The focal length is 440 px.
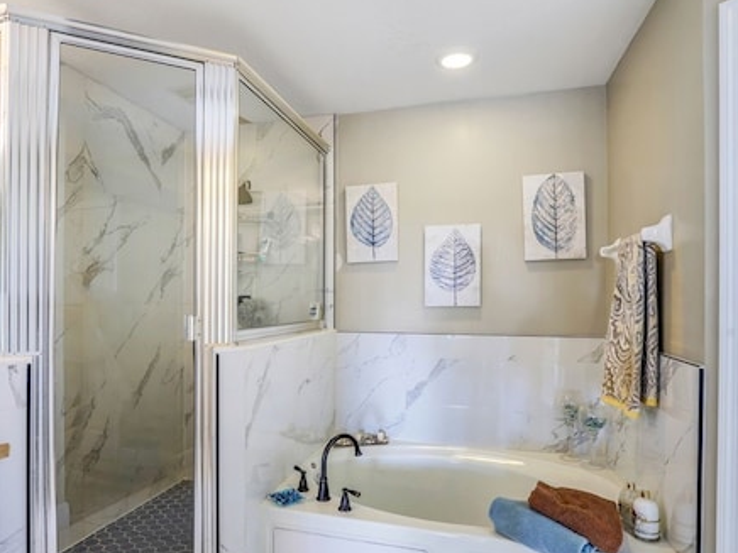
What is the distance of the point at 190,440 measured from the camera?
5.85ft

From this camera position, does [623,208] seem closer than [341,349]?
Yes

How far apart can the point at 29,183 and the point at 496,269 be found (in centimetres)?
227

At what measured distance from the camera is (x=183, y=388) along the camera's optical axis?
74.1 inches

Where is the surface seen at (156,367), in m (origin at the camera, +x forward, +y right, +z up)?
(2.19, -1.11, -0.48)

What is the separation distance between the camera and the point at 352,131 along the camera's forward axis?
290 cm

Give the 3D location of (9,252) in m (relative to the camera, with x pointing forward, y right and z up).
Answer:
(1.47, -1.26, 0.08)

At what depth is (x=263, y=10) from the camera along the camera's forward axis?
1.88 m

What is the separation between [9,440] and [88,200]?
42.5 inches

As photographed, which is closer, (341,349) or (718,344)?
(718,344)

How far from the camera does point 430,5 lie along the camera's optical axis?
1.87 meters

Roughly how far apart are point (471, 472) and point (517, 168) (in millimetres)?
1768

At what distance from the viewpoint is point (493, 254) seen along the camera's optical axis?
2656 mm

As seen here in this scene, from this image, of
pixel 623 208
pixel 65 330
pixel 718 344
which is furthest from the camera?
pixel 623 208

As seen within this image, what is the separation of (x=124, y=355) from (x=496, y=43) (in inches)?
96.2

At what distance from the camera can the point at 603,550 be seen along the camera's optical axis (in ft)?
4.98

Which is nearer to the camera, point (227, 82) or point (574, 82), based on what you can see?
point (227, 82)

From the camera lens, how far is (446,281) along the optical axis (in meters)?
2.69

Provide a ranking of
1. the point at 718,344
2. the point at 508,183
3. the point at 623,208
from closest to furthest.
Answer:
the point at 718,344, the point at 623,208, the point at 508,183

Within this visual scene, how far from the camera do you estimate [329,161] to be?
9.57 feet

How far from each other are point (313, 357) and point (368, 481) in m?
0.77

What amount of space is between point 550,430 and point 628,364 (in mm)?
879

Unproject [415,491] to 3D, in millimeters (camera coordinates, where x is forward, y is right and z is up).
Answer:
(2439, 261, -1239)
